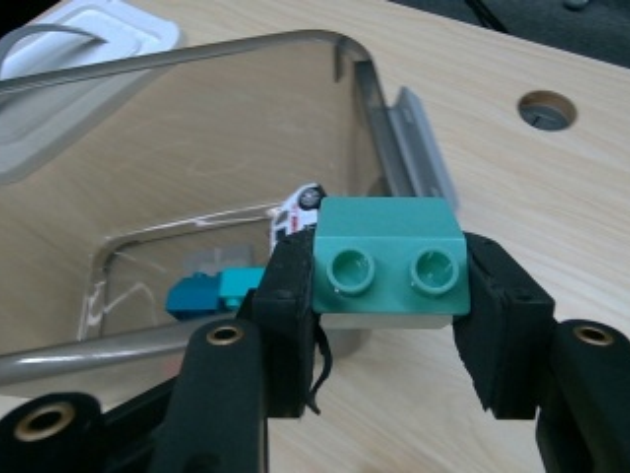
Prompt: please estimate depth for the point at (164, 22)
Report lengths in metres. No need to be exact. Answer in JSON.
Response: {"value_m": 0.46}

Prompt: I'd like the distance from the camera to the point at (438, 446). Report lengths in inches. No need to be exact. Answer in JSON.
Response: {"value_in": 9}

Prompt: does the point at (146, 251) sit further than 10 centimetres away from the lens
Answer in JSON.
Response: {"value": true}

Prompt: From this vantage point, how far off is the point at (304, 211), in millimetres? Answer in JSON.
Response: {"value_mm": 274}

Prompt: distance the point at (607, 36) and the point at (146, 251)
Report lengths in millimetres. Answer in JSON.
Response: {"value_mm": 1604}

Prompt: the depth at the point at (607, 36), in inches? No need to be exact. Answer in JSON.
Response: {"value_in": 52}

